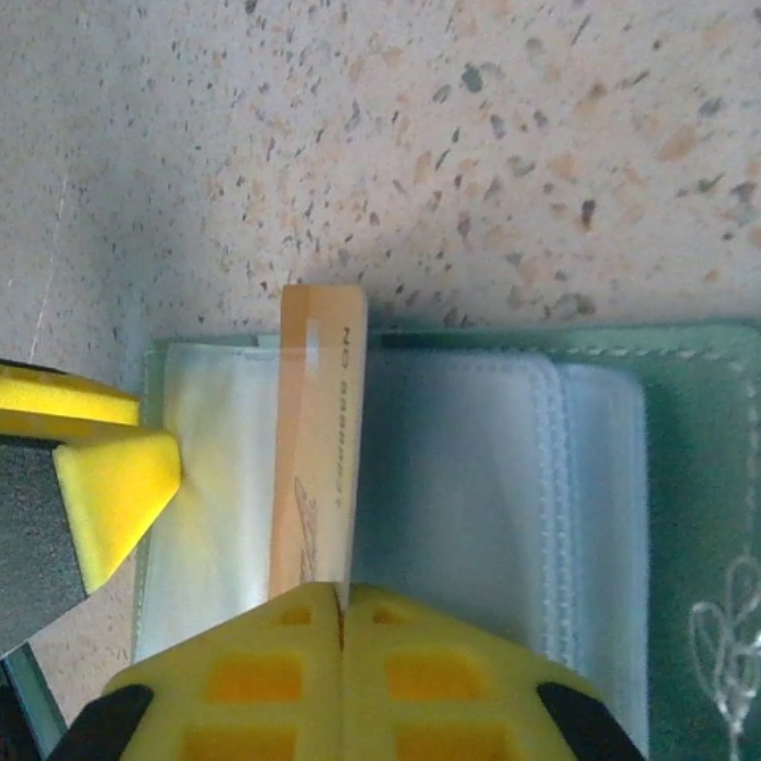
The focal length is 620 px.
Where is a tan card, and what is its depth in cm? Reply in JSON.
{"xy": [319, 460], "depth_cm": 9.0}
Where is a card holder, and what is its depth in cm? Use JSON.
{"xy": [712, 476], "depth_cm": 6.9}
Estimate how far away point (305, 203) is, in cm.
12.6
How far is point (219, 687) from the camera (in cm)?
6.8
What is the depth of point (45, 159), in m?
0.269
